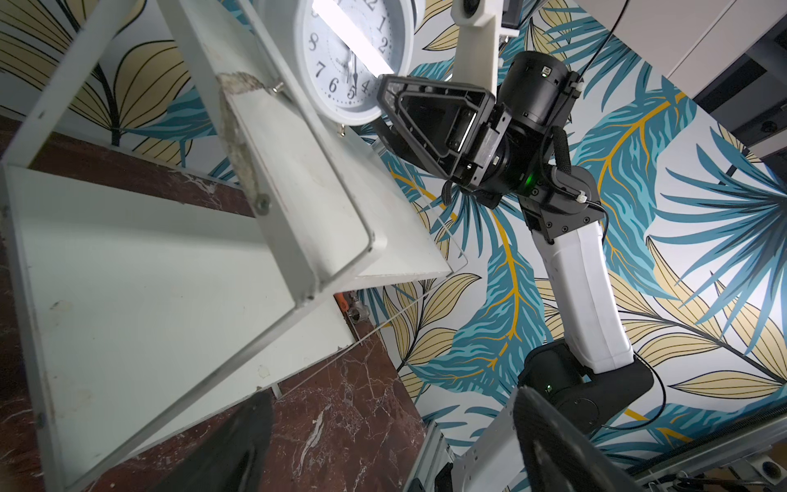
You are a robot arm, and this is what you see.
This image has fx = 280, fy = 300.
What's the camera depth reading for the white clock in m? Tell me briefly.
The camera is 0.153 m from the white clock.

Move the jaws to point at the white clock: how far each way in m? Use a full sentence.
The move is 0.032 m to the left and 0.097 m up.

